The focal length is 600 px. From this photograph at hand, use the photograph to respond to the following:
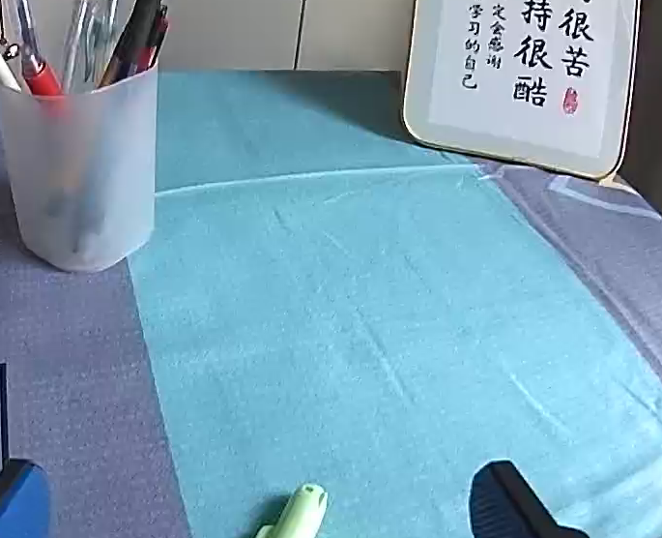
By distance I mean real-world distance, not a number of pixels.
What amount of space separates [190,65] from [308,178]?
392 millimetres

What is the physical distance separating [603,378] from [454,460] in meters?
0.105

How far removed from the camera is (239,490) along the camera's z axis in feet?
0.650

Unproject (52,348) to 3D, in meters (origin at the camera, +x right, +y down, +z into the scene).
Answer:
(-0.117, 0.033, 0.229)

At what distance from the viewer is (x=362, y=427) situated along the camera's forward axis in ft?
0.753

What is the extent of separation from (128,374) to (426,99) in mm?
294

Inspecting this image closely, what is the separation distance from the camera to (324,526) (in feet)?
0.634

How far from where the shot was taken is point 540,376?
0.269 metres

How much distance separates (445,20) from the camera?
0.402 metres

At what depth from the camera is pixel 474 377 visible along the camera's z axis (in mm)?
262

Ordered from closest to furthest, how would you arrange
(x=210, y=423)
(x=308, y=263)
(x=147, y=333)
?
(x=210, y=423), (x=147, y=333), (x=308, y=263)

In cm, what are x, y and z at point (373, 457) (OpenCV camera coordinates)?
(1.7, 7.2, 22.0)

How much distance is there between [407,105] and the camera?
0.416 metres

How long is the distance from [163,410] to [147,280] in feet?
0.253

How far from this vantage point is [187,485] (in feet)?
0.642

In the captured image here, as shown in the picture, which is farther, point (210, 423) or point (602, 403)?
point (602, 403)

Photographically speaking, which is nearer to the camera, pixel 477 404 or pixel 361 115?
pixel 477 404

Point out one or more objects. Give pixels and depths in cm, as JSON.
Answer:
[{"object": "frosted translucent pen cup", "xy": [77, 165], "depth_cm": 23.4}]
